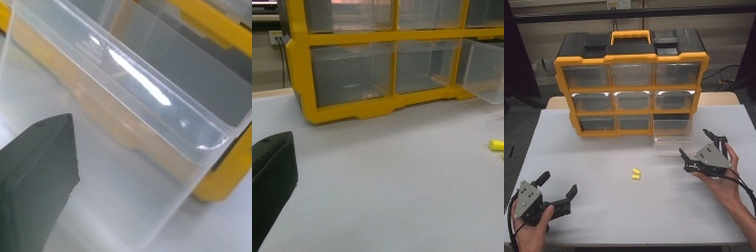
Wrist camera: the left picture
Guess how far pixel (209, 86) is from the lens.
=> 197 mm
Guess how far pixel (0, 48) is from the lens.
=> 271 mm
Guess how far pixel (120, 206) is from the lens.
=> 190 mm
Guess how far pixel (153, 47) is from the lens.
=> 213 mm
